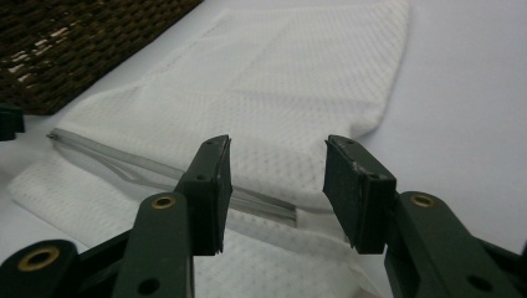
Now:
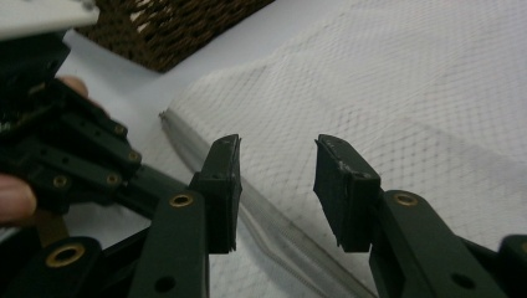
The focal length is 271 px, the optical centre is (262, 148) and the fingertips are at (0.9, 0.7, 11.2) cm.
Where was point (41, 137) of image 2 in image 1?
out of view
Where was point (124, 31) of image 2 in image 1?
[7, 86]
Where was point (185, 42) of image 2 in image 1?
[69, 86]
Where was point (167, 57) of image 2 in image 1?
[53, 100]
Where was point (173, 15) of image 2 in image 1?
[52, 65]
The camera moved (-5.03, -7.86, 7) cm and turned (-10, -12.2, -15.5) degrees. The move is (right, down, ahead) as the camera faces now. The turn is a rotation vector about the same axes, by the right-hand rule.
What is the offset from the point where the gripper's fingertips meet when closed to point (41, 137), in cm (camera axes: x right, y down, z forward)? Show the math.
Same point in image 1: out of view, so can't triangulate
Depth by eye: about 13.9 cm
Right of the camera: about -11.5 cm
Down from the camera: about -0.6 cm
From the fingertips = (right, down, depth) - fingertips = (-11.5, -0.6, 13.9) - (0.9, 0.7, 11.2) = (-12.4, -1.3, 2.7) cm
Between the fingers? no
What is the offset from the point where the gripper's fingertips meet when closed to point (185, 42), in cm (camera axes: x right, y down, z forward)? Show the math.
Same point in image 1: (69, 86)
Lens distortion: small
With the camera's turn undone = (69, 86) rotated by (10, 12.2, 15.5) degrees = (163, 3)
Disparity in y = 3 - 42 = -39 px
Pixels from centre = 3 - 148 = -145 px
Depth = (focal length * move down - pixels from centre * move ahead) / disparity = (271 * (-7.86) - (-145) * 7) / (-39) = (-2130.06 - (-1015)) / (-39) = -1115.06 / (-39) = 28.6 cm
Right of the camera = (x - centre x) * depth / focal length = (185 - 262) * 28.6 / 271 = -8.1 cm
Down from the camera = (y - centre y) * depth / focal length = (42 - 148) * 28.6 / 271 = -11.2 cm
From the fingertips = (right, down, depth) - fingertips = (-8.1, -11.2, 28.6) - (0.9, 0.7, 11.2) = (-9.0, -11.9, 17.4) cm
Between the fingers? no
